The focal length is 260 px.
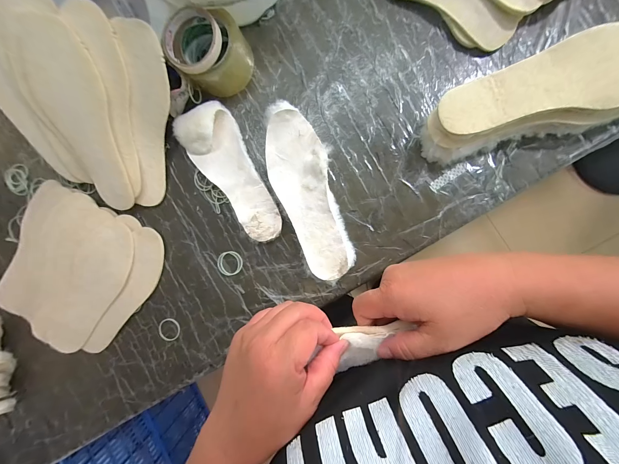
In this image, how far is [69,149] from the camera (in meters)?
0.431

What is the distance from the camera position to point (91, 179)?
0.460 metres

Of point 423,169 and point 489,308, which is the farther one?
point 423,169

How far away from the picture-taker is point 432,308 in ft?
0.625

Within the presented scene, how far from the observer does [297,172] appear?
1.382ft

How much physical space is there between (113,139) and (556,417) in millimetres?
589

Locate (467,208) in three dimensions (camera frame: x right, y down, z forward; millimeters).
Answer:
(238, -35, 396)

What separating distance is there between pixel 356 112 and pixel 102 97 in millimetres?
388

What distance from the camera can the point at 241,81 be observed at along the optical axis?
431 mm

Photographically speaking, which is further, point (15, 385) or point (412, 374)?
point (15, 385)

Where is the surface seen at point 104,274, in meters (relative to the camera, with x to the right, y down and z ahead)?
(-0.368, 0.077, 0.472)

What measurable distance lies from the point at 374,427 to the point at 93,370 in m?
0.595

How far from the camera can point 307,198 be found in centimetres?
42.1

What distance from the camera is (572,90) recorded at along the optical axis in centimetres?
30.8

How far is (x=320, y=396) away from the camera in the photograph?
0.204m

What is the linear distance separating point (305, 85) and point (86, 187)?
0.460 m

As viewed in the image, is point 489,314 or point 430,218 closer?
point 489,314

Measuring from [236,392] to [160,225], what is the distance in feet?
1.276

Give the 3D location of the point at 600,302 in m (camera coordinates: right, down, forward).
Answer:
(0.198, 0.048, 0.179)

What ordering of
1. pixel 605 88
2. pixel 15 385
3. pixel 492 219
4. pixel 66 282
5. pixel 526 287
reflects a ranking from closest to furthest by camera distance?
pixel 526 287, pixel 605 88, pixel 66 282, pixel 15 385, pixel 492 219

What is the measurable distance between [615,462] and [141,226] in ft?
1.938

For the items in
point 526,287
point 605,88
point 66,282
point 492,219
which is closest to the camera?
point 526,287

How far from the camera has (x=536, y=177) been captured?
376 mm
